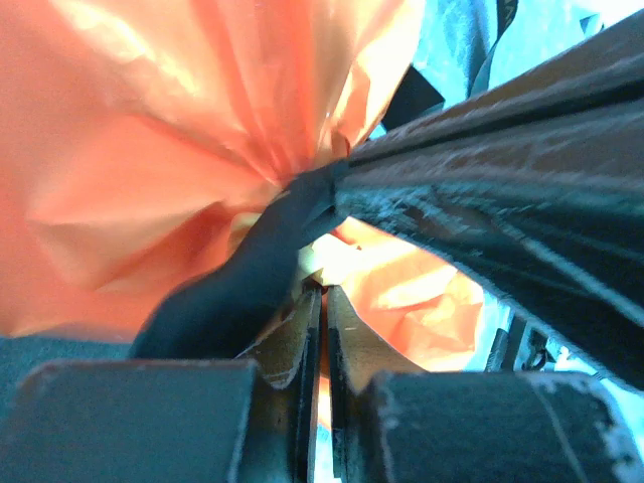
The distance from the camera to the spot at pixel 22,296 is 0.101 metres.
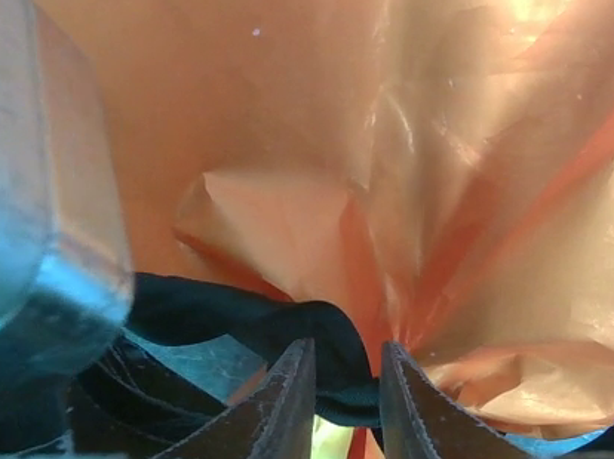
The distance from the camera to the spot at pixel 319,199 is 0.158 metres.
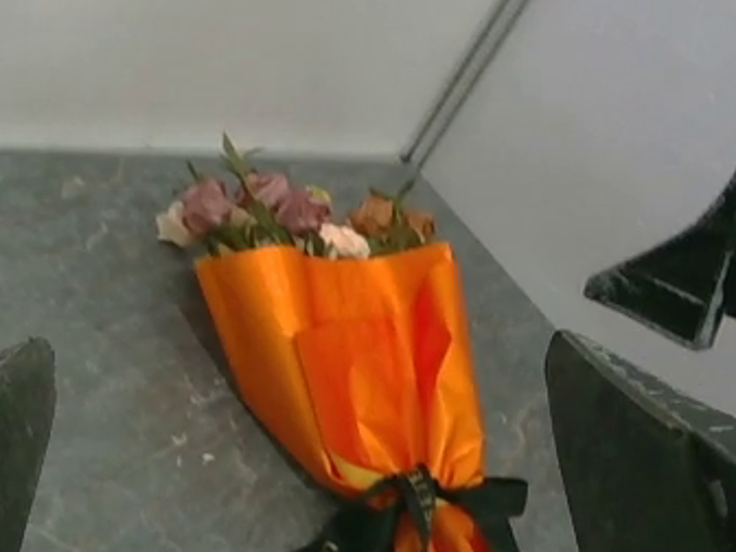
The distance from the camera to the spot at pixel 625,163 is 0.963 metres.
